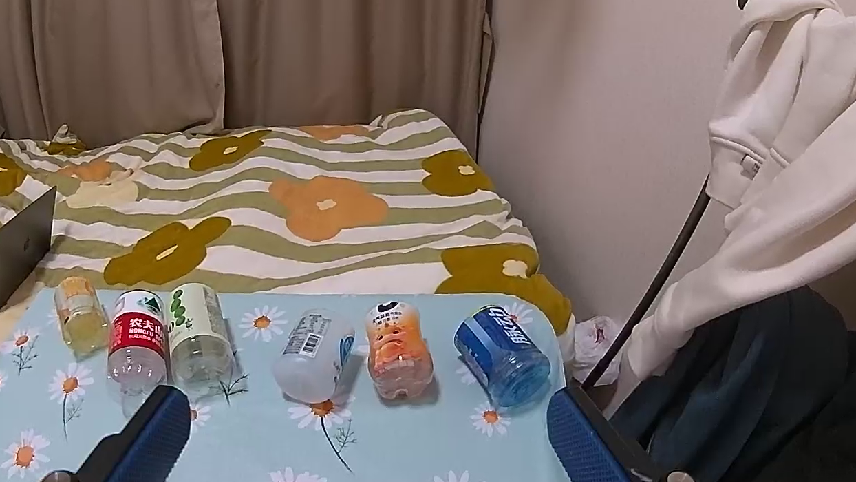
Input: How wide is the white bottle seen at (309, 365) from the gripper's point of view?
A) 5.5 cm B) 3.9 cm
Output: A
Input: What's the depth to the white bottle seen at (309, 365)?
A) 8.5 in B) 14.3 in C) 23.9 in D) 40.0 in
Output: B
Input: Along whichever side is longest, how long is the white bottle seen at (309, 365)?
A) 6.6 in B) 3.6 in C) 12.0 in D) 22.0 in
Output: B
